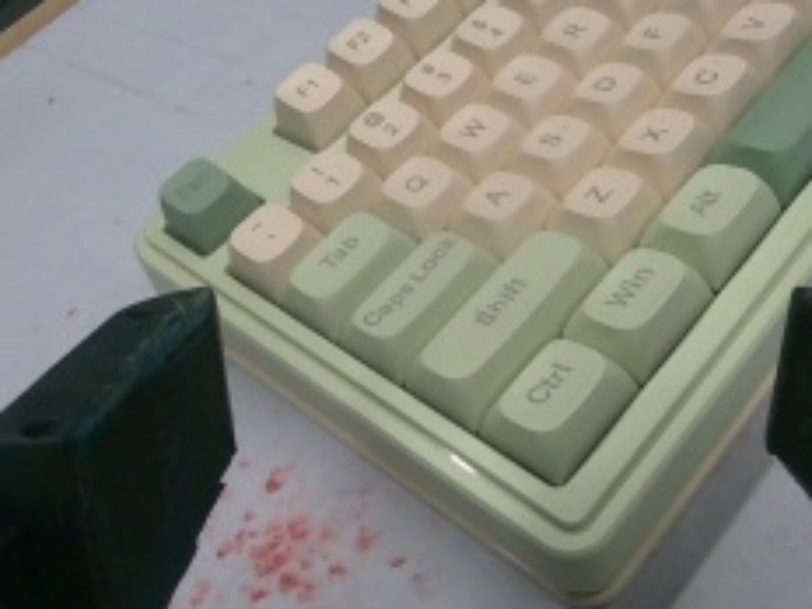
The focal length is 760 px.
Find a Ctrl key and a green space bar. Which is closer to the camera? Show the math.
Ctrl key: at (551, 414), depth: about 12.3 cm
Green space bar: at (803, 113), depth: about 14.5 cm
Compare the depths: 12.3 < 14.5
Answer: Ctrl key
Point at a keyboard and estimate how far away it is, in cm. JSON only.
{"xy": [582, 152], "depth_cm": 15.6}
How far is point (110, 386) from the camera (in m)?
0.079
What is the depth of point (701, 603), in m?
0.127
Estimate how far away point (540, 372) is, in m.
0.128
